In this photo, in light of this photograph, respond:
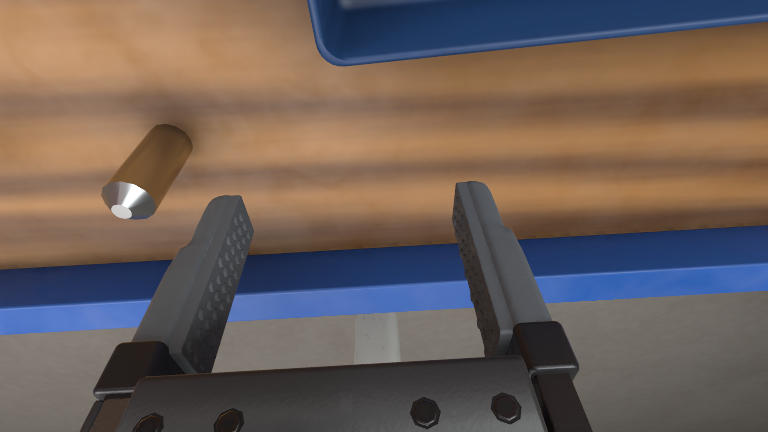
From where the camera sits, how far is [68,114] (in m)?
0.195

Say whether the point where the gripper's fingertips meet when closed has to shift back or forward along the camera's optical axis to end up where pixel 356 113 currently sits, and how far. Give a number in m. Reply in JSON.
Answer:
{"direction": "forward", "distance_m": 0.070}

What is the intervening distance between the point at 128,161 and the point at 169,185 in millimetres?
19

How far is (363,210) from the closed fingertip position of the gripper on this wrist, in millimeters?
115

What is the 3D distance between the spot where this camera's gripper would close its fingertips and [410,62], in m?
0.092

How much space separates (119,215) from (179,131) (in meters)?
0.057

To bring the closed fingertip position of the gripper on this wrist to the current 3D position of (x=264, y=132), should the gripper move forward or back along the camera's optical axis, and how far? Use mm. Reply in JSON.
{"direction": "forward", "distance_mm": 76}

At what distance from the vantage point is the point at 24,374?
204.6cm

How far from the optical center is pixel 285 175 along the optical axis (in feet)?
0.737

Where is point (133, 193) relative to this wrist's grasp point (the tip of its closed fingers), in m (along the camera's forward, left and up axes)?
(0.034, 0.096, 0.007)

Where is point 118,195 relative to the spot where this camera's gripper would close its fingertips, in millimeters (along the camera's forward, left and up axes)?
(33, 101, 6)

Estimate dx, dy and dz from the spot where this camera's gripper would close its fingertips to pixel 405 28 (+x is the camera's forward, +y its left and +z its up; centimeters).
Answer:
(0.9, -1.9, 6.5)

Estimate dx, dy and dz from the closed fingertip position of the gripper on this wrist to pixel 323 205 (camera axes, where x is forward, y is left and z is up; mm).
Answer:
(111, 27, 4)

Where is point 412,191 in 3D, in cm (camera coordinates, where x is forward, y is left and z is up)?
(23.6, -1.8, 1.5)

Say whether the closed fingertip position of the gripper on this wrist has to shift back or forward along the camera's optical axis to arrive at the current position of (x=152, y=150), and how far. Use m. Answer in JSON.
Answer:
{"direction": "forward", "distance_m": 0.053}

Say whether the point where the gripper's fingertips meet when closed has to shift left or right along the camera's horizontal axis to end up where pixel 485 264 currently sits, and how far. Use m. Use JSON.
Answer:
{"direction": "right", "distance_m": 0.037}

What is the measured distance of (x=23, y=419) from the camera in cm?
241.8

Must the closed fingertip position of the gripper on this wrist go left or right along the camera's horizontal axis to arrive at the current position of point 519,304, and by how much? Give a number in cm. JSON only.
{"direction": "right", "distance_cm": 4.2}

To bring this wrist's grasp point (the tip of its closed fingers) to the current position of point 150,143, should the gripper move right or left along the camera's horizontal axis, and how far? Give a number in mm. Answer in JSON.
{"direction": "left", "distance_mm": 101}

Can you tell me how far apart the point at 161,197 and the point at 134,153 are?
2.5cm
